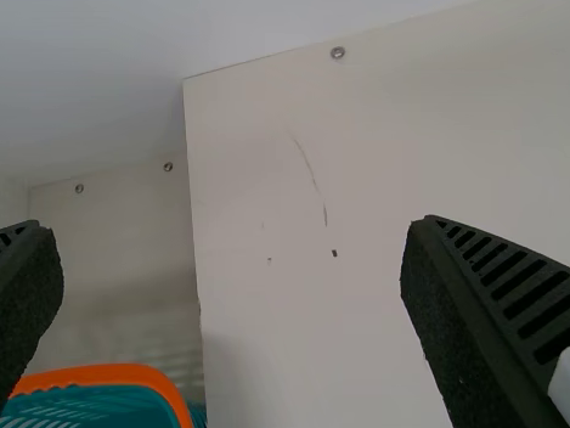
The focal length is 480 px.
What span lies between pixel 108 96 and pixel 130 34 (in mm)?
106

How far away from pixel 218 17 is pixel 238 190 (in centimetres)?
16.8

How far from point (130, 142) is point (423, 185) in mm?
396

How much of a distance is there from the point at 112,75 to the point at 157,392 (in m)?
0.329

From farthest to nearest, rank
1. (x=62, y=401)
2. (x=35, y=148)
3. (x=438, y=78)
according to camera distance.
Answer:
(x=35, y=148) > (x=438, y=78) > (x=62, y=401)

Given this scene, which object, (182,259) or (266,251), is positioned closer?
(266,251)

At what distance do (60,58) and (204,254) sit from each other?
0.815ft

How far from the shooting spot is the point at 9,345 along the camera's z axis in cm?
9.0

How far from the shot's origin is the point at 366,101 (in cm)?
47.2

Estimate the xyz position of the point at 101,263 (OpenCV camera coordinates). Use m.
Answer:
(-0.252, 0.067, 0.643)

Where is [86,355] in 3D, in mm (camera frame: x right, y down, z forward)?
(-253, 180, 601)

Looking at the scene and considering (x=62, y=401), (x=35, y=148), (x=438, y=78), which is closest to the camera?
(x=62, y=401)

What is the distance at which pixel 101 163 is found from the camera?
67.1cm

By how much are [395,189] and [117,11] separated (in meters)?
0.303

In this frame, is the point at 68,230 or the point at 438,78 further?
the point at 68,230

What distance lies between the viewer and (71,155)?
0.638 metres

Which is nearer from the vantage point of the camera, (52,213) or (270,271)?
(270,271)

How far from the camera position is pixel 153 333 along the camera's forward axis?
594mm

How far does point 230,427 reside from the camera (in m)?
0.396

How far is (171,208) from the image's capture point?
2.125 feet

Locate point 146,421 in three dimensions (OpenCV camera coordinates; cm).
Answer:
(-12.9, 19.2, 44.1)

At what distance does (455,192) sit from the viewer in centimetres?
42.5

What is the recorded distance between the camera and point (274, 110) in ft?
1.611
